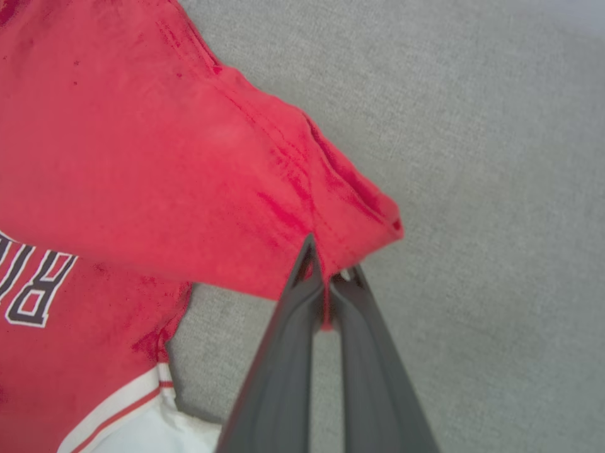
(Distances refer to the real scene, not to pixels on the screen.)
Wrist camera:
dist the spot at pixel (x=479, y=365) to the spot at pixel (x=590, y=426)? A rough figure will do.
~88 mm
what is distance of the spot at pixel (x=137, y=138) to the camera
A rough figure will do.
~198 mm
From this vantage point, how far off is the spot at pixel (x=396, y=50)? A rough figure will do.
~208 mm
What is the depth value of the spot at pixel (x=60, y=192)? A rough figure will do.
~197 mm
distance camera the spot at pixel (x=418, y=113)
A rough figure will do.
~200 mm
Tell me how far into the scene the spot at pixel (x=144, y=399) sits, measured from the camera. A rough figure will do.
~184 mm
